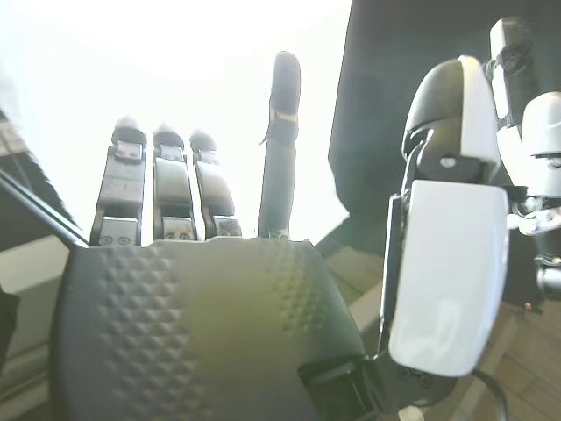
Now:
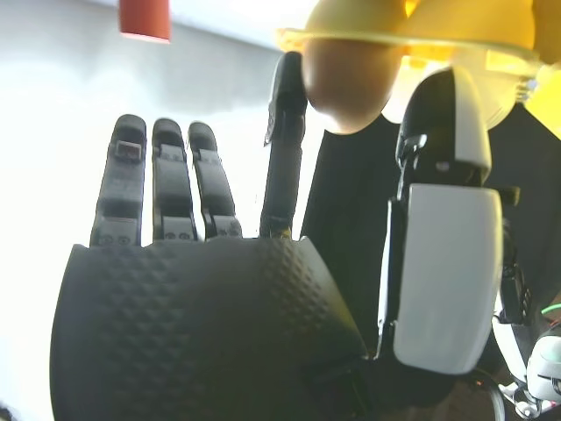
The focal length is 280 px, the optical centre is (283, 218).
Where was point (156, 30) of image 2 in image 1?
out of view
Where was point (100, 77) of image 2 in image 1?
out of view
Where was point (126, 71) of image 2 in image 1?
out of view
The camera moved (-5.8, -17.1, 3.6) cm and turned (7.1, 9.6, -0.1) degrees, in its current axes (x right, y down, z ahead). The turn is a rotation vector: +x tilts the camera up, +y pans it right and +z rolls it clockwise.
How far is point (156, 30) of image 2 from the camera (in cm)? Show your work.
Same point in image 1: out of view, so can't triangulate
Estimated depth ≈ 16.8 cm
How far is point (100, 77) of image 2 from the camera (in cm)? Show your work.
Same point in image 1: out of view, so can't triangulate
Estimated depth ≈ 26.8 cm
